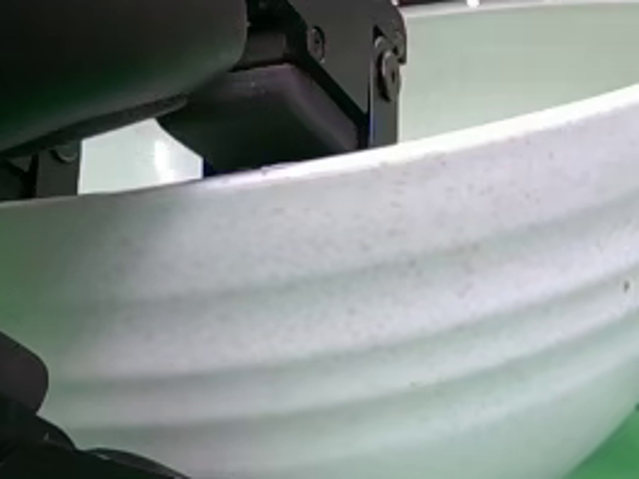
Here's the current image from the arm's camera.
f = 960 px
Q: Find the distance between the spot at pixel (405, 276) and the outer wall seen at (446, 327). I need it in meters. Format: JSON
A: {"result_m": 0.011}
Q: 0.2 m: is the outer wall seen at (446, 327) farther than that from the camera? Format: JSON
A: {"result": false}
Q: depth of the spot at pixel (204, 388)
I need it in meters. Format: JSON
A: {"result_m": 0.129}
